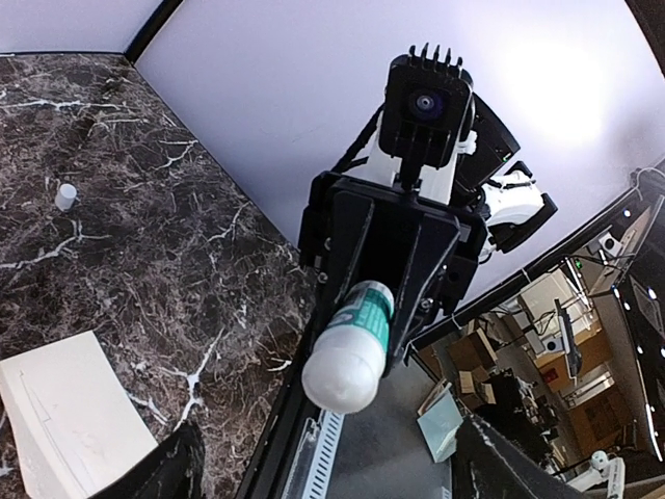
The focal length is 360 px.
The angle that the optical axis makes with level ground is 22 deg.
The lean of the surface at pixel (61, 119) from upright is 90 deg.
